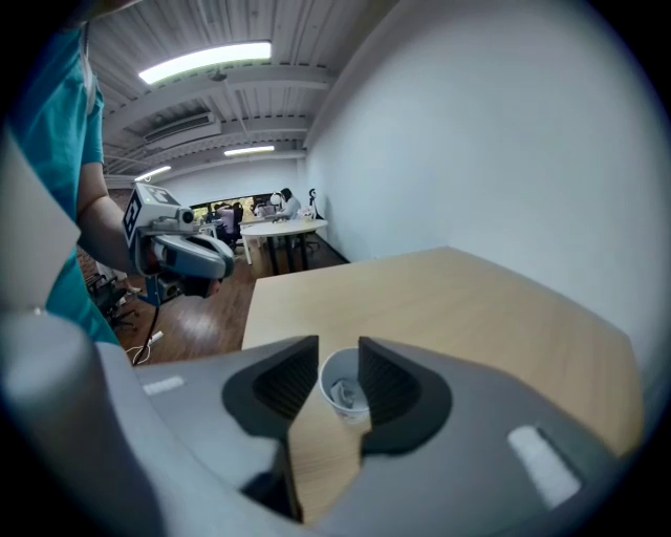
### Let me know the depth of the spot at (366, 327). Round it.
Roughly 0.3 metres from the viewpoint.

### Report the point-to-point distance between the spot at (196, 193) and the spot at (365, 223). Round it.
It's about 5.7 metres.

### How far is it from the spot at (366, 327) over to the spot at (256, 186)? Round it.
Around 5.8 metres.

